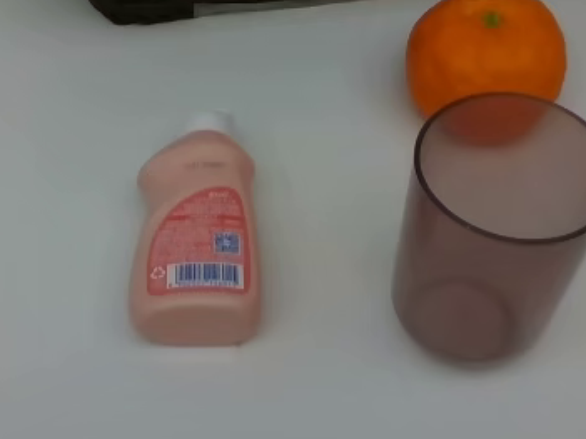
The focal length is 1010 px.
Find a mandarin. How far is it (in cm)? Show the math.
Pixel: (484, 47)
Opposite edges: (405, 59), (562, 38)
Size in pixels = √((562 - 405)² + (59 - 38)²) = 158 px
Actual size ≈ 7.2 cm
Depth = focal length · actual size / size in pixels = 1010 · 7.2 / 158 = 46.0 cm
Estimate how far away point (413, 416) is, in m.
0.401
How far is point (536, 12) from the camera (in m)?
0.470
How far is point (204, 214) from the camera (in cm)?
42.3
